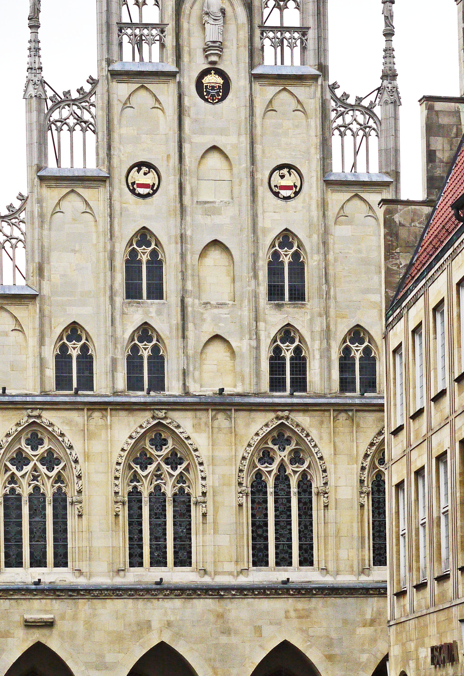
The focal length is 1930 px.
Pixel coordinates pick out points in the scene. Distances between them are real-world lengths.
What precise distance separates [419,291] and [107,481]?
18.6m

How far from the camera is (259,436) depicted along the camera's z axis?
52378 mm

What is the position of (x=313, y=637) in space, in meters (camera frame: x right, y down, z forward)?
(2.18, 7.99, 51.72)

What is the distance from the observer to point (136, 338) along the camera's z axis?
2056 inches

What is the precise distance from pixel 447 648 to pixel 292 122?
24980 mm

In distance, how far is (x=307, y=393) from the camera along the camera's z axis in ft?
173

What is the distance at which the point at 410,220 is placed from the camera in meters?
40.1

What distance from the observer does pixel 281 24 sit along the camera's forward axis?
54388mm

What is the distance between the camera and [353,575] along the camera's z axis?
52.2m

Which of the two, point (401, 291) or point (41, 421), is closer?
point (401, 291)

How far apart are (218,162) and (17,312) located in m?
7.02

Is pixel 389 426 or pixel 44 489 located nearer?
pixel 389 426

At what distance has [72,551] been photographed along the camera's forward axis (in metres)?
51.1

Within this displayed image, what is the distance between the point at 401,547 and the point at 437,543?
382cm

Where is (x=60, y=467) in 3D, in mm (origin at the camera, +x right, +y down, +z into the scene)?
(-4571, 3434, 51420)

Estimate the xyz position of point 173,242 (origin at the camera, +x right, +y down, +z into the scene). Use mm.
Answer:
(-1592, -2592, 52655)

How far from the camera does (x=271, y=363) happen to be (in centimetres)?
5290

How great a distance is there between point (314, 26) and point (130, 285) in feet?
30.0

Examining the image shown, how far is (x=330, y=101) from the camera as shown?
2130 inches

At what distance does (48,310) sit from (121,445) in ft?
13.5

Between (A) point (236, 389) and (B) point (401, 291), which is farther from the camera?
(A) point (236, 389)
